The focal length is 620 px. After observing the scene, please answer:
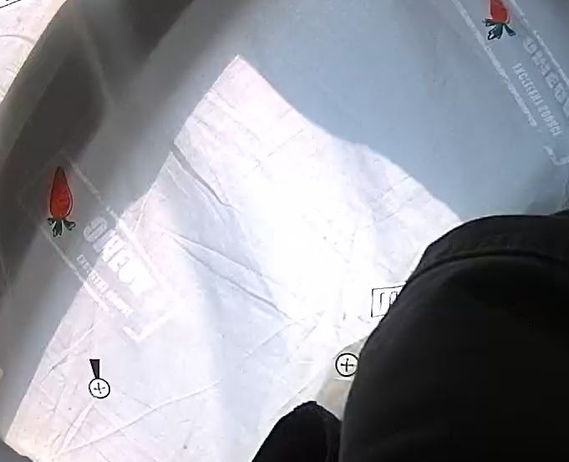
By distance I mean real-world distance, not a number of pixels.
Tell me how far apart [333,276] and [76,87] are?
0.36 metres

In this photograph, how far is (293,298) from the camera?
0.70 metres

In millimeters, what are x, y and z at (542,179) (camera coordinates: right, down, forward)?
(268, -63, 624)

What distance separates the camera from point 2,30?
62.2 cm

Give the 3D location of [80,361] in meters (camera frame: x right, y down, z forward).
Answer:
(-0.253, 0.142, 0.722)

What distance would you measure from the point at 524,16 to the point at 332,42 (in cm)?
19.2

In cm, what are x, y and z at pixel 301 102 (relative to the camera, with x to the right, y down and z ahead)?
(1.2, -13.2, 63.2)

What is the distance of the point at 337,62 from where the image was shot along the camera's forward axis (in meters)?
0.61

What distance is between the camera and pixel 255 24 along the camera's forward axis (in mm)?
608

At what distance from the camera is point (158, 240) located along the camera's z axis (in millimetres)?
678

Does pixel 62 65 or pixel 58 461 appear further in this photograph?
pixel 58 461

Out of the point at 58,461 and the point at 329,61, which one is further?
the point at 58,461

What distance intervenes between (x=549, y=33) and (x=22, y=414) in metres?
0.76

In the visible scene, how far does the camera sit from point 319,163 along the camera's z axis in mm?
651

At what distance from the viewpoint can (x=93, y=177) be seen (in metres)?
0.66

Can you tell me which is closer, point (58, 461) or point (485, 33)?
point (485, 33)

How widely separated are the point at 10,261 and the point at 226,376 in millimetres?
298

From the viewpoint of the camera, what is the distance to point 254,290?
0.70 meters

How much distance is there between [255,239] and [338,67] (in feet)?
0.66

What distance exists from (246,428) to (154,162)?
34.0 cm

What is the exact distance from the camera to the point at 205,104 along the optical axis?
634mm
